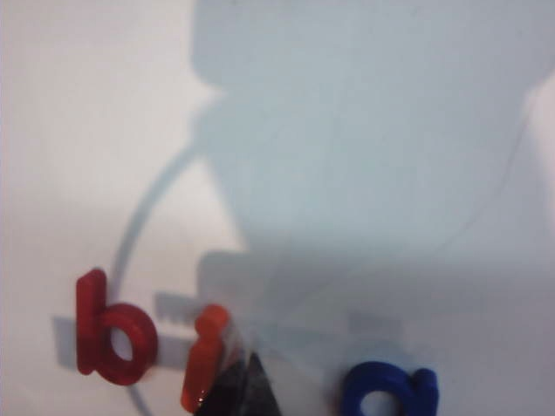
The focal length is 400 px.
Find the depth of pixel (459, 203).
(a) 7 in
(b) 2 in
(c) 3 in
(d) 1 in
(c)
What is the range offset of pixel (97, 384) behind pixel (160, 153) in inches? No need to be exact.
1 in
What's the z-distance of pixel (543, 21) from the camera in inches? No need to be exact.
3 in
